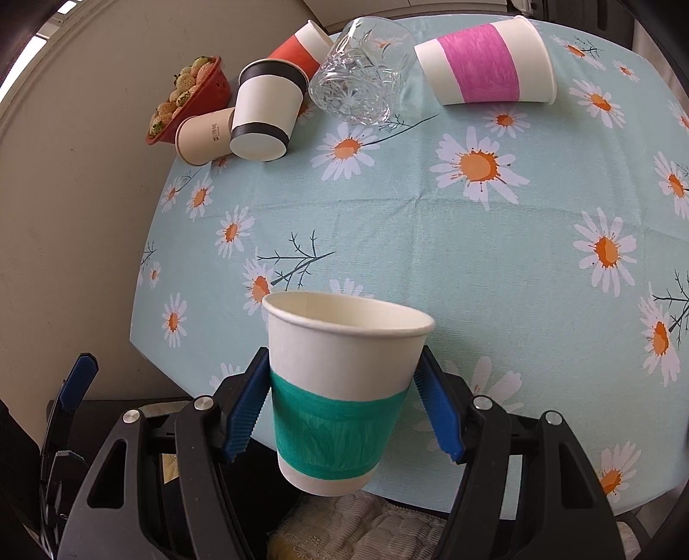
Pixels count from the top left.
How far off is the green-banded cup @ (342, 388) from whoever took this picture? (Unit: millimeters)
82 millimetres
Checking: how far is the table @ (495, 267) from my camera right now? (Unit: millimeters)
133 millimetres
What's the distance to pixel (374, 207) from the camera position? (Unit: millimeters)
174 millimetres
